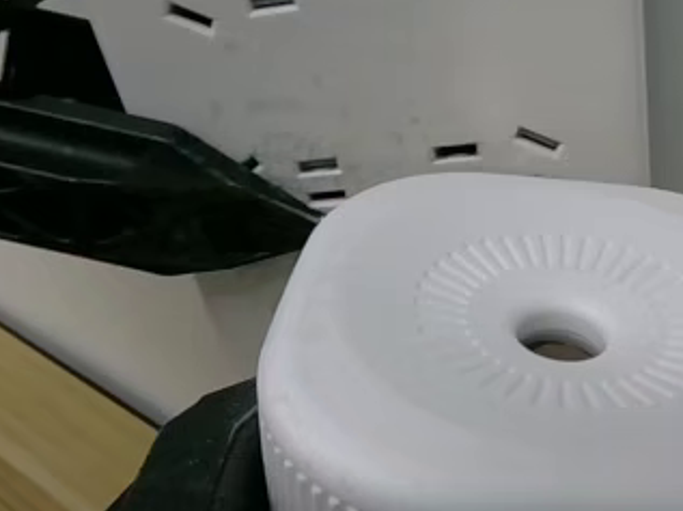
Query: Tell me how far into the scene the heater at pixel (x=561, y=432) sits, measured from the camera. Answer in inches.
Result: 2.6 inches
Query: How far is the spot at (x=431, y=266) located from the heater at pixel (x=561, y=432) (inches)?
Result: 1.1 inches
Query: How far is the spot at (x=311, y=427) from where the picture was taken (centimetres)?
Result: 6.8 centimetres
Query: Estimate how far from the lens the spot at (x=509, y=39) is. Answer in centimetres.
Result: 13.1 centimetres
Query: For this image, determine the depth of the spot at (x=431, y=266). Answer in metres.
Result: 0.089 metres
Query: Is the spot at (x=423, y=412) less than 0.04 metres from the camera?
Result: no
